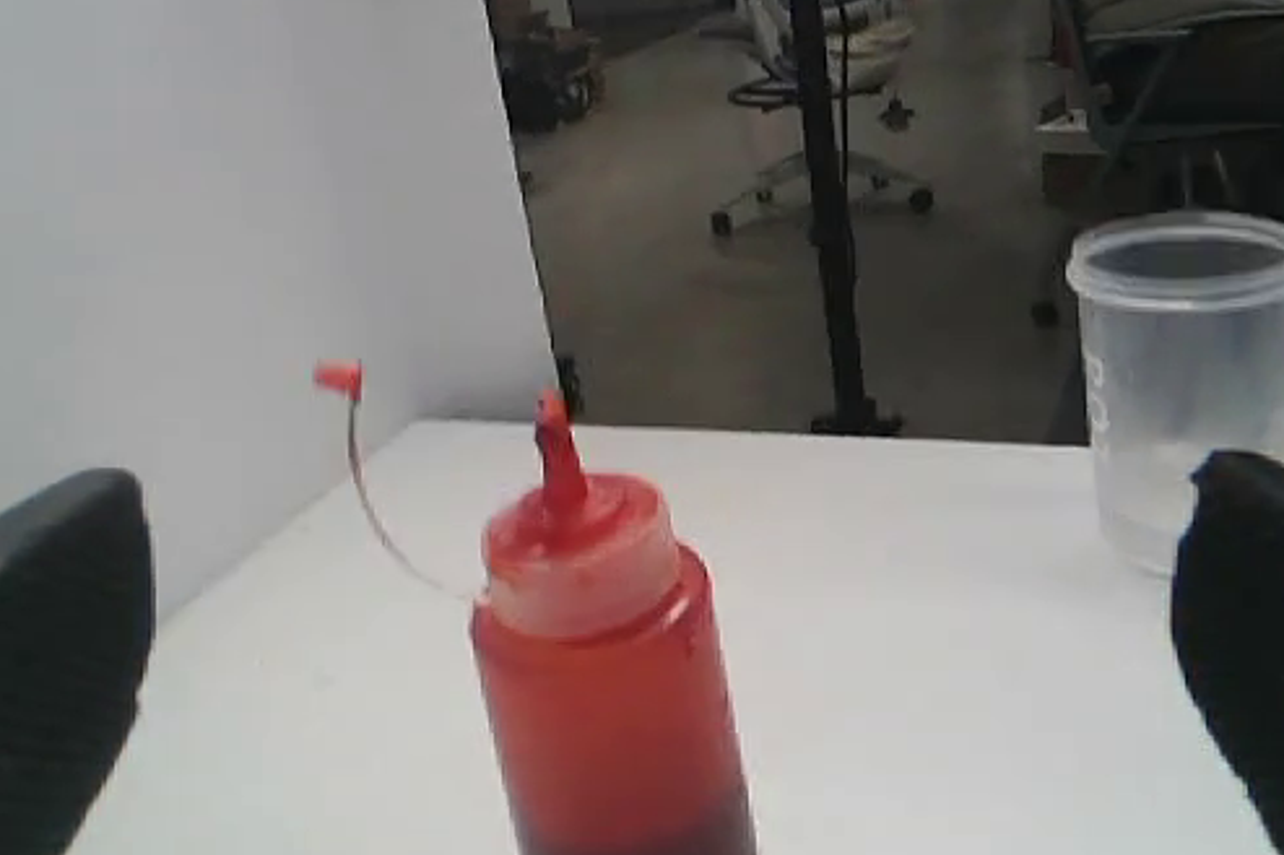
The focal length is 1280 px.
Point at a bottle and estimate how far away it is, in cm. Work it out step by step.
Position in the image: (612, 721)
Endpoints: (485, 696), (721, 654)
Apparent span = sqrt((721 - 485)^2 + (696 - 654)^2) = 240 px
Actual span ≈ 6.6 cm
Depth = focal length * actual span / apparent span = 1280 * 6.6 / 240 = 35.2 cm
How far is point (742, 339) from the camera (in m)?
3.246
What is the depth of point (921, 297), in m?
3.223
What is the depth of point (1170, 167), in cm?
301.6
